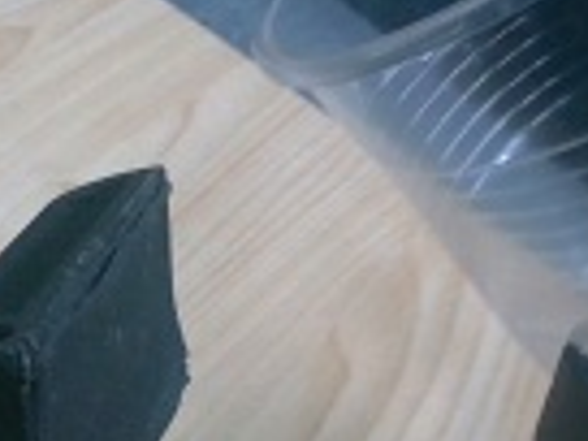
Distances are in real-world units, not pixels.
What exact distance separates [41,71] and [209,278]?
10.2cm

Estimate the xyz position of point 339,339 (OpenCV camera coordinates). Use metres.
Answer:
(0.015, 0.038, 0.302)

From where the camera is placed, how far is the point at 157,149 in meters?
0.332

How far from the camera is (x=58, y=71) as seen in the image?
34.3 centimetres

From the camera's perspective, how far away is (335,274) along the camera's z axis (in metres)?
0.320

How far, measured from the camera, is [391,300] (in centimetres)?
32.1

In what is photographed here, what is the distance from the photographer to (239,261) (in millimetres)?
310

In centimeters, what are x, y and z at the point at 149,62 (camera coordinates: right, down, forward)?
(-5.4, -6.0, 36.1)

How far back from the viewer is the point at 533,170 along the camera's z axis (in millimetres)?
101

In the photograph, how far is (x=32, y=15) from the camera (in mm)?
358

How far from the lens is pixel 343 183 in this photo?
13.84 inches

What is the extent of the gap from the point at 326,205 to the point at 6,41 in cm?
12.8

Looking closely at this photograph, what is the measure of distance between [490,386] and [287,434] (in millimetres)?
77

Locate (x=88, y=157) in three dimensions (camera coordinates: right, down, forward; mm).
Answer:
(-67, -21, 319)

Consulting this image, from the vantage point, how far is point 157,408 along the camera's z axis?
0.312 ft

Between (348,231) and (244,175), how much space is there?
4.2 centimetres
